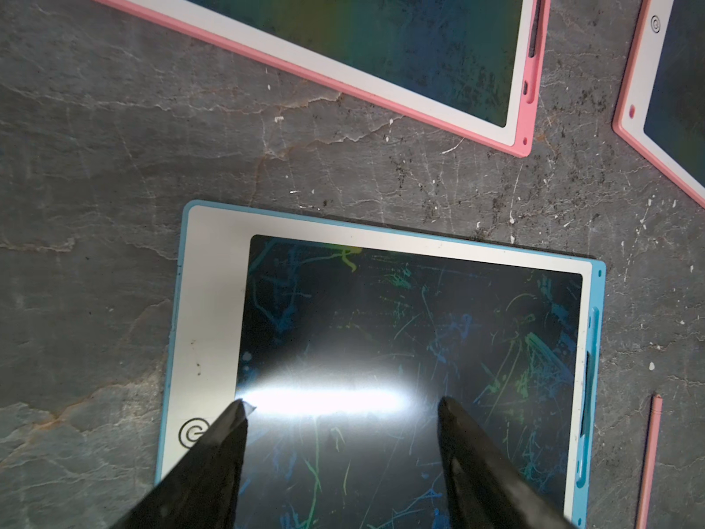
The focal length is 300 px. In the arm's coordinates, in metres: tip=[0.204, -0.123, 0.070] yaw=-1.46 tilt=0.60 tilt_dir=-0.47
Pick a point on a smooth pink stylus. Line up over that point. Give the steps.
Smooth pink stylus: pixel (656, 399)
Spot straight below the gripper: (303, 366)
Offset right in the picture ≈ 0.298 m
Offset up in the picture ≈ -0.059 m
Picture right, in the arm's axes = (cos(yaw), sin(yaw)) = (cos(-1.46), sin(-1.46)) = (0.111, -0.994)
Picture up, in the arm's axes = (-sin(yaw), cos(yaw)) = (0.994, 0.111)
Move = offset right × picture right + offset up × picture up = 0.298 × (0.111, -0.994) + (-0.059) × (0.994, 0.111) = (-0.026, -0.303) m
New position = tip + move = (0.204, -0.123) + (-0.026, -0.303) = (0.178, -0.426) m
Length of the move = √((-0.026)² + (-0.303)²) = 0.304 m
Already lined up (within 0.02 m)? 0.304 ≥ 0.02, so no
